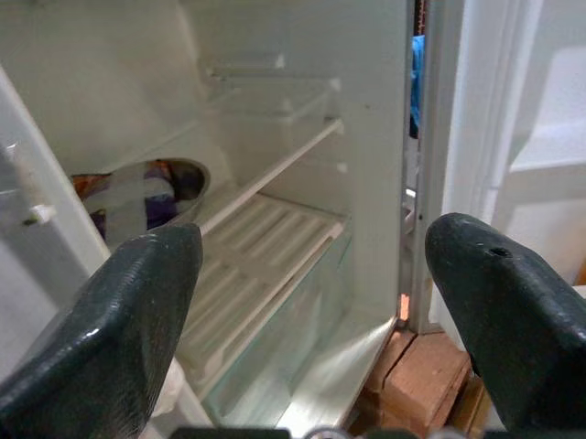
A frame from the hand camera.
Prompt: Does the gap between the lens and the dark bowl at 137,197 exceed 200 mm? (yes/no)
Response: yes

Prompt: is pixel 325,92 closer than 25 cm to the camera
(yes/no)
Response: no

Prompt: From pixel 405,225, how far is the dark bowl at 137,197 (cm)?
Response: Looks like 40.0 cm.

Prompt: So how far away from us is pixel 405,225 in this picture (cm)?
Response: That's 58.3 cm.

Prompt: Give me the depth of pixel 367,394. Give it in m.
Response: That's 0.741 m.

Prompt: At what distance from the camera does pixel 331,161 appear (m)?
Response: 0.576 m or so.

